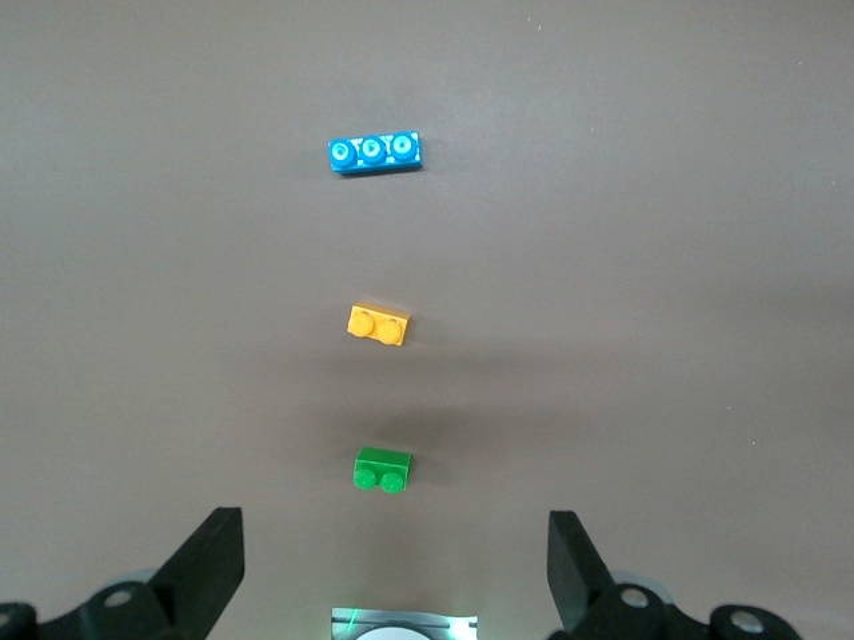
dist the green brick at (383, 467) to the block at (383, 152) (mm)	351
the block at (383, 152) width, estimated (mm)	37
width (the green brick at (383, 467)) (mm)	44
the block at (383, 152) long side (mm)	94
